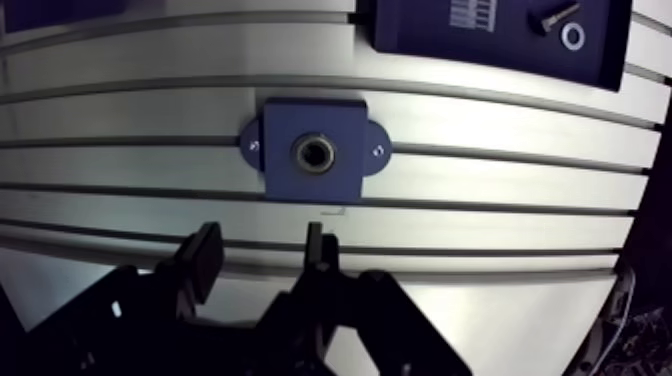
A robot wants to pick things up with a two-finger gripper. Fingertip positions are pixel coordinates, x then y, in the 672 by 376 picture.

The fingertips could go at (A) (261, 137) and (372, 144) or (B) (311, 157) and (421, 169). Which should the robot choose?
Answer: A

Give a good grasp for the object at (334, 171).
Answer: [[259, 144], [374, 148]]

